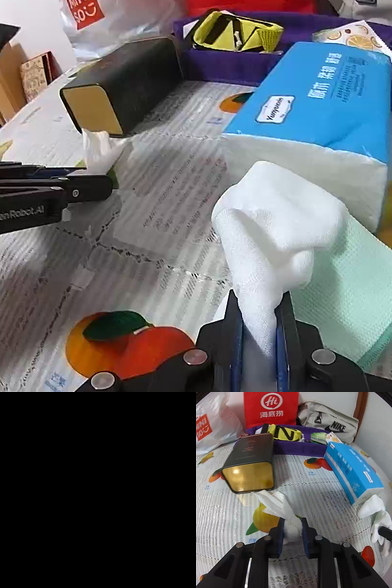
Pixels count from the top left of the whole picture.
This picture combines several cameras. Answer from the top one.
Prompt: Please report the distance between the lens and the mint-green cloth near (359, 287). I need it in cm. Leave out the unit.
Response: 11.0

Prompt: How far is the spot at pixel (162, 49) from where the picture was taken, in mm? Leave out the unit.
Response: 296

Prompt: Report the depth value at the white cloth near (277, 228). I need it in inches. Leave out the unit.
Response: 4.9

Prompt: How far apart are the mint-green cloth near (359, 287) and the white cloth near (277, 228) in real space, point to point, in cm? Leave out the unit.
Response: 4.5

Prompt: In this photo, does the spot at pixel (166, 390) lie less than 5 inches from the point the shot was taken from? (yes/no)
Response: Yes

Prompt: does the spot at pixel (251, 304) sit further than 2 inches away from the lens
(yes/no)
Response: Yes

